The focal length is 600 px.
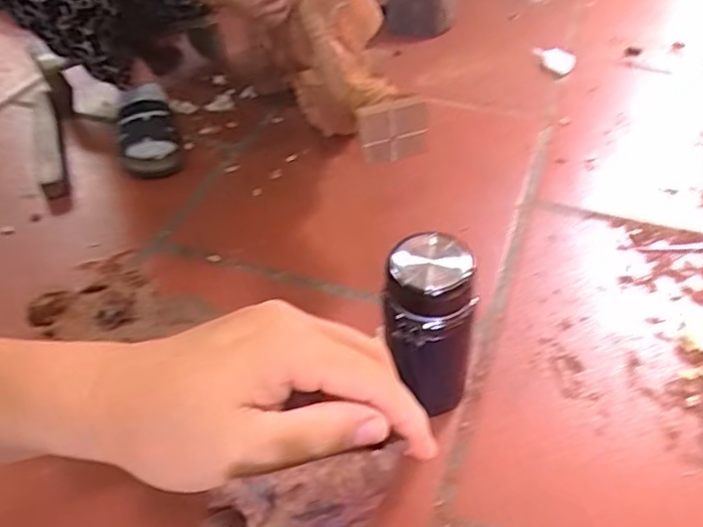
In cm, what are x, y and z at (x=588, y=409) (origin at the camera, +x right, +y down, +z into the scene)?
(27.5, 16.9, 68.3)

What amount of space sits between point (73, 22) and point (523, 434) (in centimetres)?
78.2

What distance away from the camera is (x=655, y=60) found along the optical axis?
118.5 centimetres

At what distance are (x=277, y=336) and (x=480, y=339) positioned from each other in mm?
560

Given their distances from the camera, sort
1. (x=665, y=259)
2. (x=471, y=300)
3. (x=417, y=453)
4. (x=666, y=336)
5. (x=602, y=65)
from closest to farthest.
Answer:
(x=417, y=453) < (x=471, y=300) < (x=666, y=336) < (x=665, y=259) < (x=602, y=65)

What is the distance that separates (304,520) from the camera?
0.220 meters

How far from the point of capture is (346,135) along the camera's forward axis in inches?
41.50

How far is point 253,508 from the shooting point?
213mm

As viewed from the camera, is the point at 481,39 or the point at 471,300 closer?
the point at 471,300

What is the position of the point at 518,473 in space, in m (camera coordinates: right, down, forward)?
(0.179, 0.222, 0.642)

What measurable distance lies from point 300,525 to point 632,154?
0.964m

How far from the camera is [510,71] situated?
1.166 meters

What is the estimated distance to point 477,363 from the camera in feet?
2.428

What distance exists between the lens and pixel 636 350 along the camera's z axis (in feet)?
2.390

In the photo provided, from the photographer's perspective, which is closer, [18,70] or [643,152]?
[643,152]

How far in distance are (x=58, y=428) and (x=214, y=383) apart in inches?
2.38

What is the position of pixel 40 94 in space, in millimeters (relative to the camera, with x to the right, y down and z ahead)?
(-584, -324, 1181)

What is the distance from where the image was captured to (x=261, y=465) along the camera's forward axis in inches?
8.86

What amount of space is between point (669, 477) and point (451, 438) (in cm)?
23.2

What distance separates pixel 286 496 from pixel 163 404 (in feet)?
0.183

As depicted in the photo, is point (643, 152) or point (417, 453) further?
point (643, 152)

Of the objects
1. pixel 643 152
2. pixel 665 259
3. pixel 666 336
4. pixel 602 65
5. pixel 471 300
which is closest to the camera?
pixel 471 300

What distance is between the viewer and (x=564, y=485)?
2.060 feet
